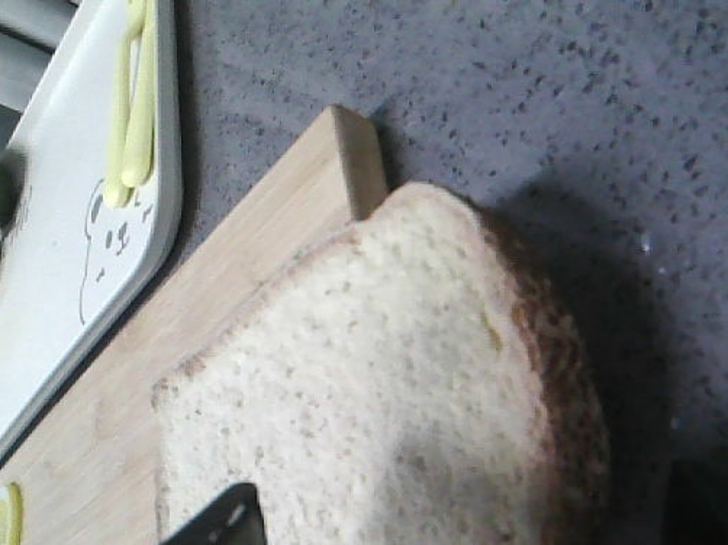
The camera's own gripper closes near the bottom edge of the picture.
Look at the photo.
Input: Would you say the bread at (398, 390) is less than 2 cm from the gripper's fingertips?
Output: no
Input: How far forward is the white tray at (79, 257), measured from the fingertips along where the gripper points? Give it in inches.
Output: The white tray at (79, 257) is 11.8 in ahead.
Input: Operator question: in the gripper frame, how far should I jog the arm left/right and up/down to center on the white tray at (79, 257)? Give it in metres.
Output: It's 0.221 m to the left and 0.034 m down.
